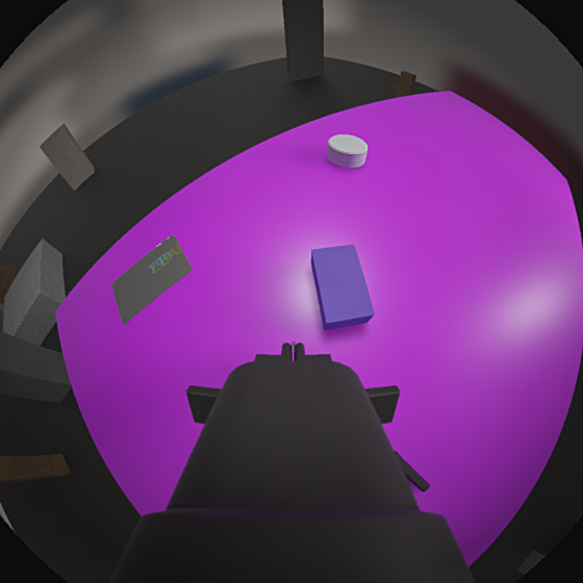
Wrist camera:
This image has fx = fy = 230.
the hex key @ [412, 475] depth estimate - 4 inches
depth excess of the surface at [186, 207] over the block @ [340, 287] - 3 inches
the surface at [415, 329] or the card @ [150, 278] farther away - The card @ [150, 278]
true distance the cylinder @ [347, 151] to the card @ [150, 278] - 9 inches
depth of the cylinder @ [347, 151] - 8 inches
